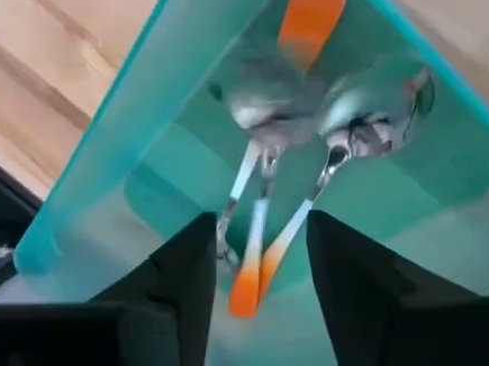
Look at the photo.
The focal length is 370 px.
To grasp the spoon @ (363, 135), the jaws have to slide right.
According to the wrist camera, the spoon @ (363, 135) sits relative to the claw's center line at 16 mm up.
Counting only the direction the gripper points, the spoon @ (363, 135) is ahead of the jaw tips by 41 mm.
